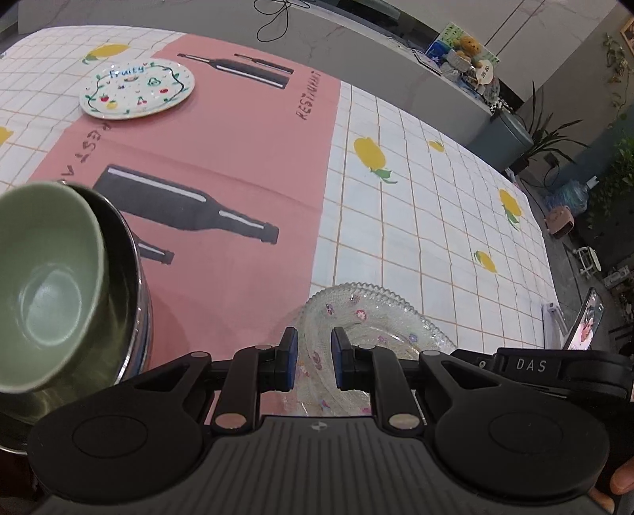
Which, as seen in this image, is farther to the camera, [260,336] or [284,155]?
[284,155]

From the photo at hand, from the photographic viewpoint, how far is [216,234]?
0.232m

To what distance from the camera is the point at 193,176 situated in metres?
0.247

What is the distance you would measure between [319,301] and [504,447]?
149 mm

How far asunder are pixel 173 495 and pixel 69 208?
0.133 metres

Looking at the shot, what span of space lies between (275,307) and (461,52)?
1.707 metres

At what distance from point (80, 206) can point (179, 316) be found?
112 mm

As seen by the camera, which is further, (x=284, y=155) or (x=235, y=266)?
(x=284, y=155)

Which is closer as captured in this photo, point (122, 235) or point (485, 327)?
point (122, 235)

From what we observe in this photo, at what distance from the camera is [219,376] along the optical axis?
0.288 feet

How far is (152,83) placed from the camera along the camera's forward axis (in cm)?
27.6

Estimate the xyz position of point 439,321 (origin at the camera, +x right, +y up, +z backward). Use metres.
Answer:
(0.127, -0.059, -0.287)

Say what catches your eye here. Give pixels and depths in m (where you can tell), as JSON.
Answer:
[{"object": "green bowl", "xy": [48, 277]}, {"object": "fruit-pattern plate", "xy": [139, 89], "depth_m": 0.263}]

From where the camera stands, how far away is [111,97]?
9.58 inches

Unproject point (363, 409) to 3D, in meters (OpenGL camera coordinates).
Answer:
(0.027, -0.085, -0.158)

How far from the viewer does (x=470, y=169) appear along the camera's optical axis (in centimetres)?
49.9

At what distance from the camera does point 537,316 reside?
387mm

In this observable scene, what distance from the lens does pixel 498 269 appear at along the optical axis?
38.4cm
